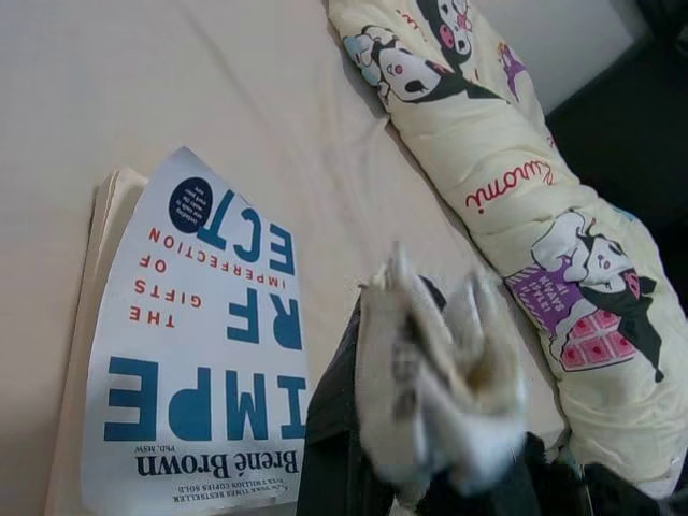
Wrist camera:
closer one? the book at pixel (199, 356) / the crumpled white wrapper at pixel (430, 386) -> crumpled white wrapper
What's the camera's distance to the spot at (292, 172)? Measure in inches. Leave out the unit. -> 16
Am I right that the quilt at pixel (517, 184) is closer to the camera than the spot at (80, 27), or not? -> No.
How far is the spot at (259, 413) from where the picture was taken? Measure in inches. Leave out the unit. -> 10
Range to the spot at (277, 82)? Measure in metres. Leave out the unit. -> 0.48
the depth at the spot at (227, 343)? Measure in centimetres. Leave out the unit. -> 27
